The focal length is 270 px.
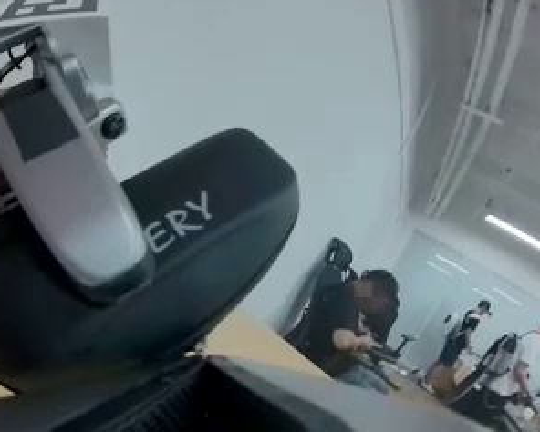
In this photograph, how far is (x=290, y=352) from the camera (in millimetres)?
847

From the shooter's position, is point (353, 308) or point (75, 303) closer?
point (75, 303)

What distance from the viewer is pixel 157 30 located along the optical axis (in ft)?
1.271

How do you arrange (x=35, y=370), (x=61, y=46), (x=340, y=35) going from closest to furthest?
(x=35, y=370), (x=61, y=46), (x=340, y=35)

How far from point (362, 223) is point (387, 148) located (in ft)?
2.052

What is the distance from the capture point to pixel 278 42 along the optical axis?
0.630 m

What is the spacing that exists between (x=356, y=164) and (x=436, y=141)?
2.744 meters

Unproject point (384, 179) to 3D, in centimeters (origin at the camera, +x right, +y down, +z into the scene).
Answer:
(90.8, -28.6, 218.0)

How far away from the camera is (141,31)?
14.45 inches

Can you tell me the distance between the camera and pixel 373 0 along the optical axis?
0.919 metres

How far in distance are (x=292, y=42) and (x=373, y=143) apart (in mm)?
1042

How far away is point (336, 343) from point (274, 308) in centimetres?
38.1

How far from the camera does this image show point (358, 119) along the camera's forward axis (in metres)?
1.248

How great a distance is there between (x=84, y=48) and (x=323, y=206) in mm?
1310

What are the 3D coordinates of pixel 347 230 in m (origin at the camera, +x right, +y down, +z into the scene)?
(0.547, 0.101, 1.962)

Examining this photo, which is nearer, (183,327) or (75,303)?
(75,303)

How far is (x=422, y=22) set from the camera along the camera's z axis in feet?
5.033

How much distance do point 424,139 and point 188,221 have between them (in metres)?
3.470

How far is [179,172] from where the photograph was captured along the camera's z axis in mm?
112

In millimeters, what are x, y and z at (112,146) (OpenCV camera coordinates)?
(-268, -123, 415)

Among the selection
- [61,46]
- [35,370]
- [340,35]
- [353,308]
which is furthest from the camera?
[353,308]

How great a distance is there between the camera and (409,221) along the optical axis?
15.988 ft

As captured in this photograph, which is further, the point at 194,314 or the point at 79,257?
the point at 194,314
